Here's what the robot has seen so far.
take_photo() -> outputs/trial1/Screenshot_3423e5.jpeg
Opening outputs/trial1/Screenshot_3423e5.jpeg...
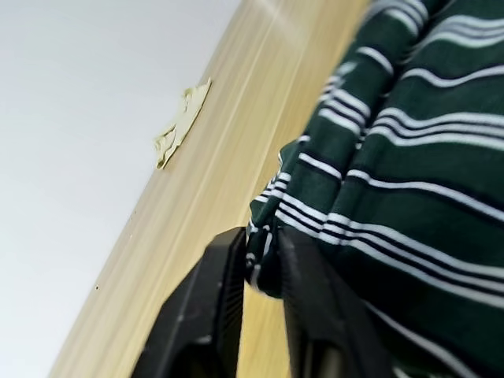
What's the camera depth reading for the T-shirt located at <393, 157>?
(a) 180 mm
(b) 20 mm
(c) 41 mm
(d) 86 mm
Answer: d
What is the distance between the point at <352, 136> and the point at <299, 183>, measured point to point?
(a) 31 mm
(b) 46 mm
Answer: a
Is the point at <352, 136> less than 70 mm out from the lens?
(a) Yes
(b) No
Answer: b
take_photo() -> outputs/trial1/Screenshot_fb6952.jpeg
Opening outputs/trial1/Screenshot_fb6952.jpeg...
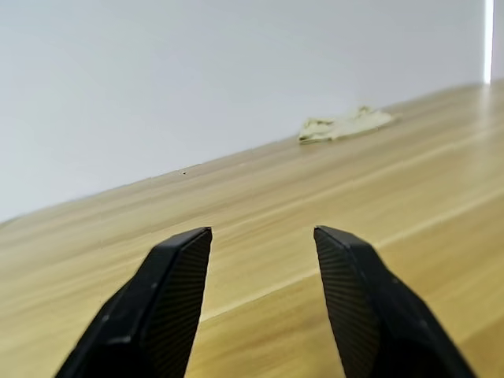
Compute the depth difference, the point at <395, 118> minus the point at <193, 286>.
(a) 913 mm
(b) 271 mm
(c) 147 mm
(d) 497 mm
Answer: d
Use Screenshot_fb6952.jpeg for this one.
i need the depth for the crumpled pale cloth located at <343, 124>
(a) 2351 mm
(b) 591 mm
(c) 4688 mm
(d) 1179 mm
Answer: b
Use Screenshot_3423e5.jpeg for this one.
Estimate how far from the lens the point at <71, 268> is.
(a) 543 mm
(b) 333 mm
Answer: a
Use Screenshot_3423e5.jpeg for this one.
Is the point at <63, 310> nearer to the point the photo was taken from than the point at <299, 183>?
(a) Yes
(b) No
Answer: b
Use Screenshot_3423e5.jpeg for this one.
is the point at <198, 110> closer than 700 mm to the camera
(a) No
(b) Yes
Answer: b
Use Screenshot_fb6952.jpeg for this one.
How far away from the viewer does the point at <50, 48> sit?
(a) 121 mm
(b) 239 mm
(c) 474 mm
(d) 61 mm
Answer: c
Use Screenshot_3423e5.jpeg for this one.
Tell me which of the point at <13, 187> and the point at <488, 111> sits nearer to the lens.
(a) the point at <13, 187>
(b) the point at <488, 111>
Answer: b
